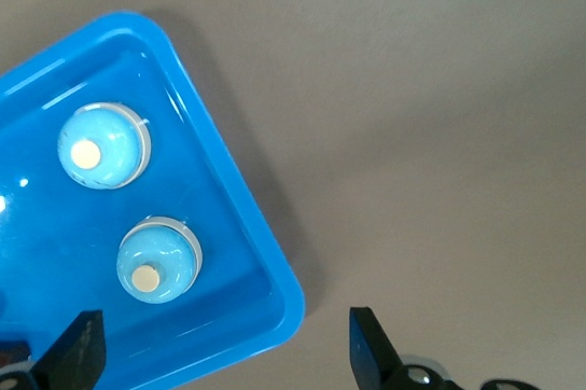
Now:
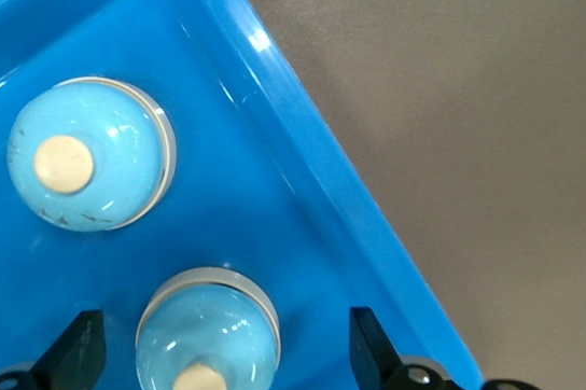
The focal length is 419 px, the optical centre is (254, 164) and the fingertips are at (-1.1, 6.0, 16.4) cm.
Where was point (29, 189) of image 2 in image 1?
[68, 165]
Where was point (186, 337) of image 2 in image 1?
[143, 252]
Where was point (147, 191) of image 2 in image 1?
[130, 169]
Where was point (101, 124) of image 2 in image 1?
[106, 133]
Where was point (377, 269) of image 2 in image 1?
[246, 227]
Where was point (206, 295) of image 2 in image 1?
[158, 232]
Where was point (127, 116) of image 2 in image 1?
[121, 128]
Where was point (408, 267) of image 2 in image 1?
[263, 228]
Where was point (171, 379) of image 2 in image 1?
[132, 271]
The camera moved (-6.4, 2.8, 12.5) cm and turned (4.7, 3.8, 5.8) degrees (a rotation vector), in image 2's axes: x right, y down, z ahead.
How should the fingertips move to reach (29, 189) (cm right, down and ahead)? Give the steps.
In image 1: (68, 165)
Lens distortion: small
With the camera's turn undone = (68, 165) rotated by (-4.7, -3.8, -5.8) degrees = (35, 221)
Shift in y = 221 - 189 = 32 px
Pixels from centre = 221 - 164 = 57 px
Depth = (focal length * move down - pixels from centre * move ahead) / shift = (419 * 2.8 - 57 * 12.5) / 32 = (1173.2 - 712.5) / 32 = 460.7 / 32 = 14.4 cm
Right of the camera = (x - centre x) * depth / focal length = (29 - 254) * 14.4 / 419 = -7.7 cm
Down from the camera = (y - centre y) * depth / focal length = (189 - 164) * 14.4 / 419 = 0.9 cm
From the fingertips = (right, down, depth) - fingertips = (-7.7, 0.9, 14.4) - (-1.1, 6.0, 16.4) = (-6.6, -5.1, -2.0) cm
Between the fingers? no
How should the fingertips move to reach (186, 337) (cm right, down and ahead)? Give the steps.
In image 1: (143, 252)
Lens distortion: small
With the camera's turn undone = (143, 252) rotated by (-4.7, -3.8, -5.8) degrees = (122, 303)
Shift in x = 122 - 186 = -64 px
Pixels from centre = 122 - 254 = -132 px
Depth = (focal length * move right - pixels from centre * move ahead) / shift = (419 * (-6.4) - (-132) * 12.5) / (-64) = (-2681.6 - (-1650)) / (-64) = -1031.6 / (-64) = 16.1 cm
Right of the camera = (x - centre x) * depth / focal length = (186 - 254) * 16.1 / 419 = -2.6 cm
Down from the camera = (y - centre y) * depth / focal length = (337 - 164) * 16.1 / 419 = 6.6 cm
From the fingertips = (right, down, depth) - fingertips = (-2.6, 6.6, 16.1) - (-1.1, 6.0, 16.4) = (-1.5, 0.6, -0.3) cm
Between the fingers? yes
